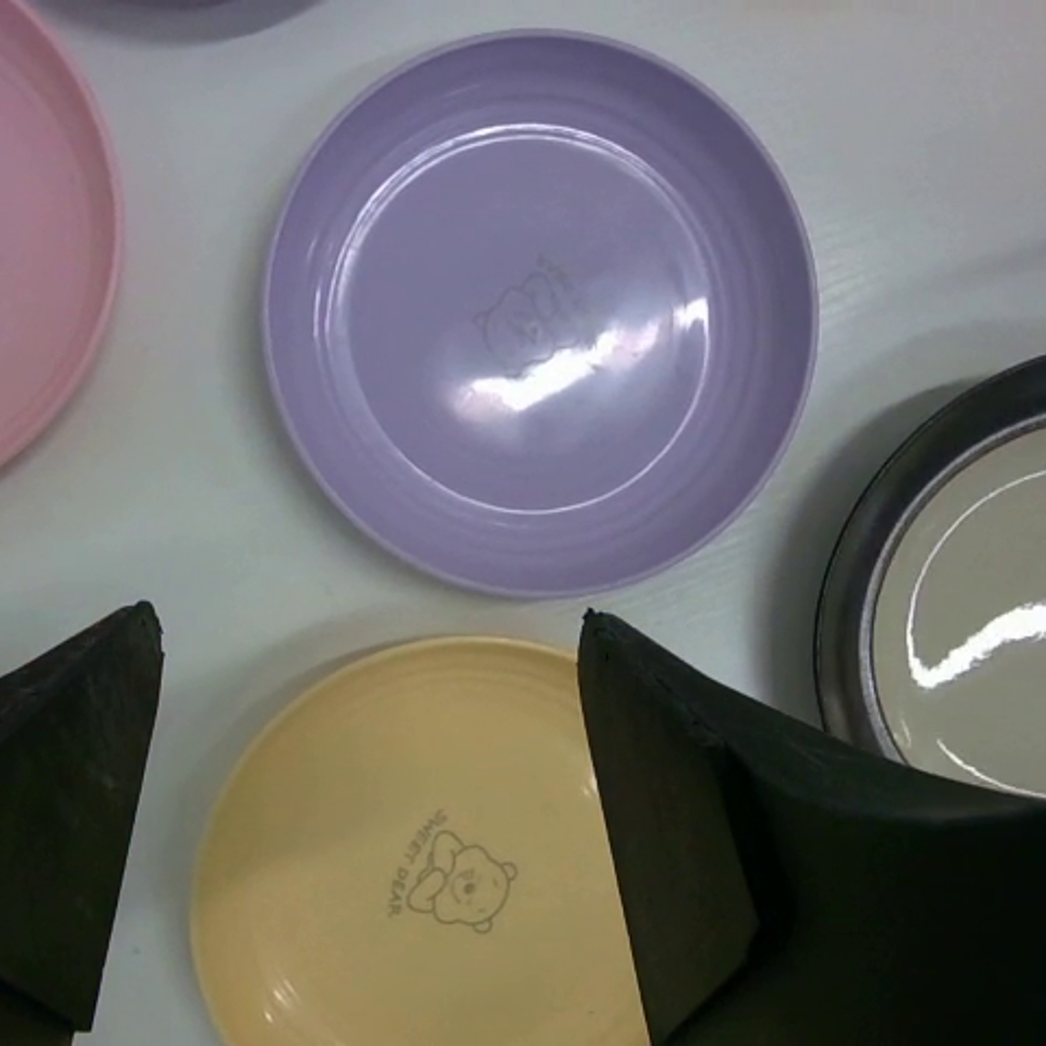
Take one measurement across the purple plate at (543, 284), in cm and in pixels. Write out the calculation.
True size ~ 20.1 cm
Opposite edges: (264, 314), (816, 314)
Size in pixels = 816 - 264 = 552 px
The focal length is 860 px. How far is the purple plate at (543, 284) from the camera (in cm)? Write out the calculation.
Depth = focal length * true size / size in pixels = 860 * 20.1 / 552 = 31.3 cm
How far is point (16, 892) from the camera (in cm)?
9.1
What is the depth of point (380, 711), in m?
0.317
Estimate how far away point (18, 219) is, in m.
0.304
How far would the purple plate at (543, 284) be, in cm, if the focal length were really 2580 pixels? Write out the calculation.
Depth = focal length * true size / size in pixels = 2580 * 20.1 / 552 = 93.9 cm
